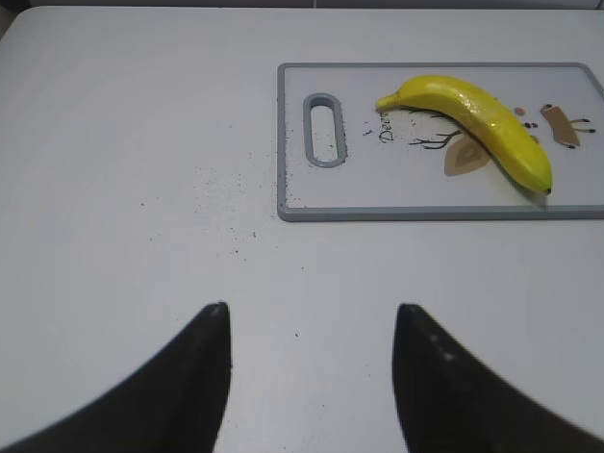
**Question:** Please tell me the depth of point (207, 69) as seen from the camera. A rough figure will do.
**Answer:** 56 cm

**Question:** Point (127, 239) is how far from the camera? A rough figure will do.
**Answer:** 41 cm

**Question:** How far does point (575, 148) lie from the point of view of this shot? A rough figure will do.
**Answer:** 47 cm

**Question:** camera to point (465, 87) distance pls
A rough figure will do.
**Answer:** 48 cm

**Question:** Range to point (330, 416)? A rough figure will do.
**Answer:** 32 cm

